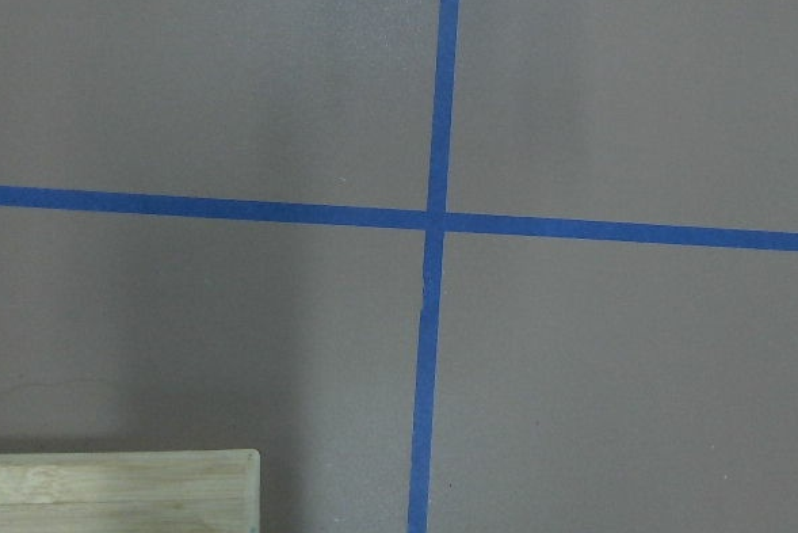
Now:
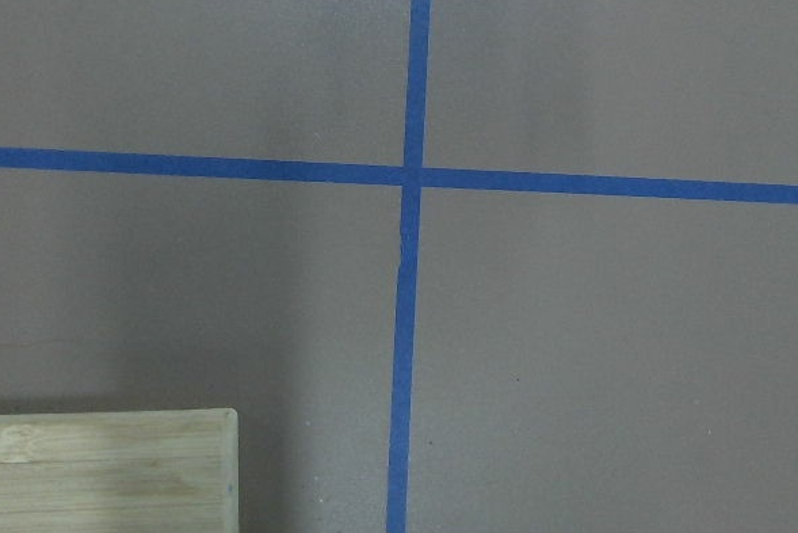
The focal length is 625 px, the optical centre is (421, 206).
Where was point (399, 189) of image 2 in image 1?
[422, 233]
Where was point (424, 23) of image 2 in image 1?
[449, 70]
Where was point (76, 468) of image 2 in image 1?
[100, 509]
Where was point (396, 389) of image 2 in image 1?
[416, 432]
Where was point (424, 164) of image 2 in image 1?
[448, 209]
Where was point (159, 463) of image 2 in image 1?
[182, 505]
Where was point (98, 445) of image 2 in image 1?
[122, 487]
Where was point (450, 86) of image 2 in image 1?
[474, 132]
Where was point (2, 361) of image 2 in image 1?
[26, 399]
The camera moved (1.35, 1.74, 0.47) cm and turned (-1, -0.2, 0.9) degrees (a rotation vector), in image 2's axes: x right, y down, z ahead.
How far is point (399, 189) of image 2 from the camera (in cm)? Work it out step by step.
In image 1: (422, 233)
Lens distortion: small
Without the rotation = (422, 233) rotated by (1, 0.2, -0.9) degrees = (425, 222)
Shift in y = 222 − 189 = 33 px
Pixels from centre = 222 − 206 = 16 px
Depth = (focal length × move down − pixels from centre × move ahead) ÷ shift = (625 × 1.74 − 16 × 0.47) ÷ 33 = (1087.5 − 7.52) ÷ 33 = 1079.98 ÷ 33 = 32.7 cm
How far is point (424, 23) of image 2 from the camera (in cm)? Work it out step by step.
In image 1: (449, 70)
Lens distortion: small
Without the rotation = (449, 70) rotated by (1, 0.2, -0.9) degrees = (449, 58)
Shift in y = 58 − 23 = 35 px
Pixels from centre = 58 − 206 = -148 px
Depth = (focal length × move down − pixels from centre × move ahead) ÷ shift = (625 × 1.74 − (-148) × 0.47) ÷ 35 = (1087.5 − (-69.56)) ÷ 35 = 1157.06 ÷ 35 = 33.1 cm
